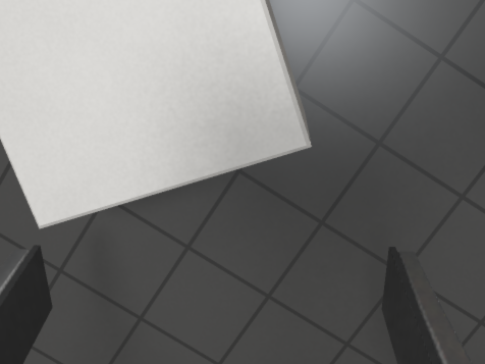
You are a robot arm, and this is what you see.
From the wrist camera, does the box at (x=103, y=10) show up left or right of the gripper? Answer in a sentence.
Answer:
From the hand's current position, the box at (x=103, y=10) is to the left.
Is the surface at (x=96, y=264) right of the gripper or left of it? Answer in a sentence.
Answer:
With the gripper as reference, the surface at (x=96, y=264) sits to the left.
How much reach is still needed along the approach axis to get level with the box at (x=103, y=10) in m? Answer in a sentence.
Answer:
The approach-axis offset between the TCP and the box at (x=103, y=10) is 0.007 meters.
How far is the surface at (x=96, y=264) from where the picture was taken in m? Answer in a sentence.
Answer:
The range from the camera to the surface at (x=96, y=264) is 0.142 meters.
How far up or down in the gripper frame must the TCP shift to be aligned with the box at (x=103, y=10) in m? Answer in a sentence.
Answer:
In the gripper frame, the vertical correction needed to align with the box at (x=103, y=10) is 0.054 meters up.
